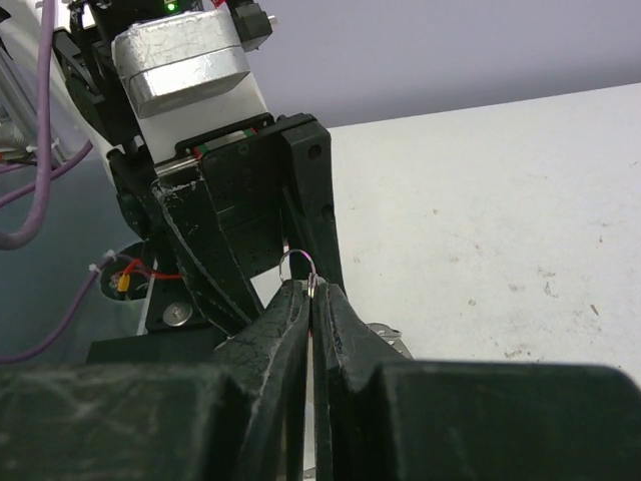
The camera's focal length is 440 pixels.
The distance between the lens and the spot at (423, 313) is 0.420 metres.
The photo places the spot at (499, 233) at a depth of 0.484 metres.
Taking depth into account, the spot at (378, 109) and the spot at (423, 313) are 0.412 metres apart.
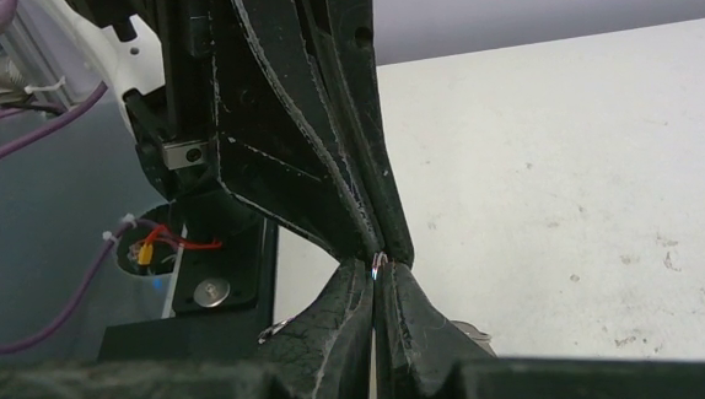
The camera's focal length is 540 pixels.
The distance between the lens and the spot at (360, 246) is 0.166 metres.
The photo places the spot at (93, 6) at a depth of 0.277 metres.
Taking depth into account, the spot at (533, 0) and the spot at (326, 1) are 0.591 metres apart.
